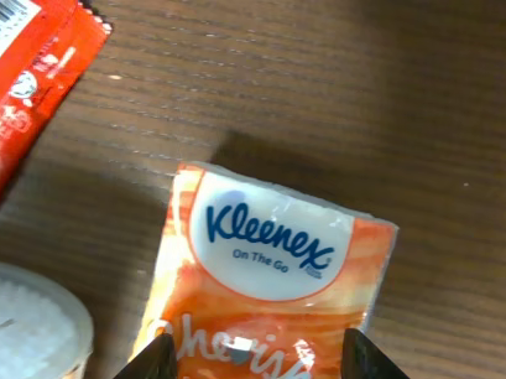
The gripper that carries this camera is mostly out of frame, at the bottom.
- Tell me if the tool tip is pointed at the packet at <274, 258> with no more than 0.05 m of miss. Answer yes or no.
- yes
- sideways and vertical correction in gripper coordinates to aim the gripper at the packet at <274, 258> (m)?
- 0.005 m to the right, 0.026 m up
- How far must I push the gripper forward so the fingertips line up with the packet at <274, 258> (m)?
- 0.007 m
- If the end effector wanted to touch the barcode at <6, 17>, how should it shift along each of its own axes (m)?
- 0.067 m to the left, 0.076 m up, 0.049 m forward
